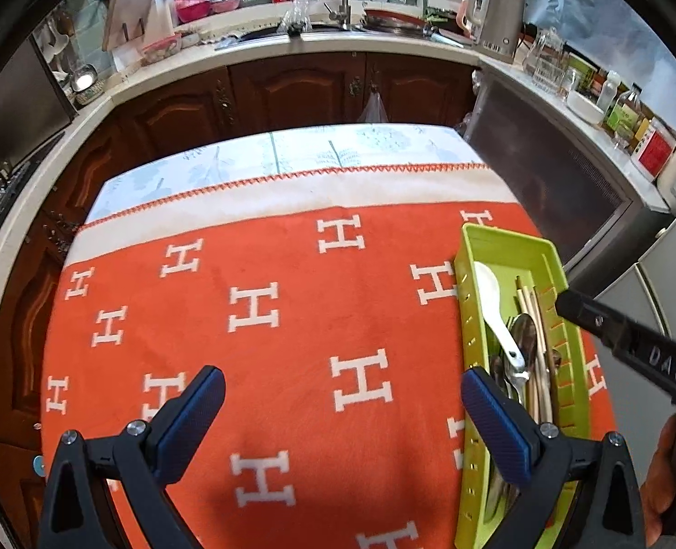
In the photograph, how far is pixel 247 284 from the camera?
25.2cm

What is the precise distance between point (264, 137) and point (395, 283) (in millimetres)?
321

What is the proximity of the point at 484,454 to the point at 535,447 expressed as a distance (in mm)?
117

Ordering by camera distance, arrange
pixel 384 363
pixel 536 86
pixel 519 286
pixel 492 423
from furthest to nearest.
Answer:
pixel 536 86 → pixel 519 286 → pixel 384 363 → pixel 492 423

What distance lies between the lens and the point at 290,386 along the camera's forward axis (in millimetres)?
204

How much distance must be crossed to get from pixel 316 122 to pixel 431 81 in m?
0.373

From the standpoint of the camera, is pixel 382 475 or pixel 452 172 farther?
pixel 452 172

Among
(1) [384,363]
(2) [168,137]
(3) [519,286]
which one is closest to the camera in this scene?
(1) [384,363]

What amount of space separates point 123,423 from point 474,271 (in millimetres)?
341

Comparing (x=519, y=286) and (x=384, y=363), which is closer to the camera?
(x=384, y=363)

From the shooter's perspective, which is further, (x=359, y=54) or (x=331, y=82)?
(x=331, y=82)

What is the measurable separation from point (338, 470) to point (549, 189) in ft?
2.330

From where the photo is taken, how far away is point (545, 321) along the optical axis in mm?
210

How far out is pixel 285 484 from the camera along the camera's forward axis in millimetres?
162

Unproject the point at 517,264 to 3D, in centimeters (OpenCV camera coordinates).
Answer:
(19.7, -1.3, 26.4)

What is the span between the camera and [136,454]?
0.164ft

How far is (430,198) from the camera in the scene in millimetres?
321

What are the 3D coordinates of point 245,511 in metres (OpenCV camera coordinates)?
(-0.071, 0.177, 0.146)

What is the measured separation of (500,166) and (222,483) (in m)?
0.888

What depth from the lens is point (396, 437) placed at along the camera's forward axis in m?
0.184

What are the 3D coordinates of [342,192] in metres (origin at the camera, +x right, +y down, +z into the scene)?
(0.005, -0.096, 0.319)

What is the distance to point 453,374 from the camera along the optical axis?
0.210m

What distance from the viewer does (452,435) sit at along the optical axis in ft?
0.597
